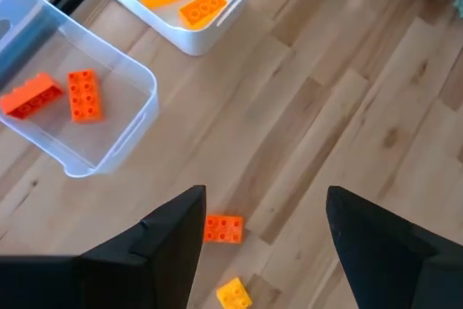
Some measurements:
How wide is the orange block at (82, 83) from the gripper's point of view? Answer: Approx. 0.033 metres.
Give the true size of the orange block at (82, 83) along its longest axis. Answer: Approx. 0.064 metres.
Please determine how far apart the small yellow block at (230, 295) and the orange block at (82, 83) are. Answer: Approx. 0.319 metres.
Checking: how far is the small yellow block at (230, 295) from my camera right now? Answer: Approx. 0.354 metres.
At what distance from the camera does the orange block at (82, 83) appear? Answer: Approx. 0.358 metres.
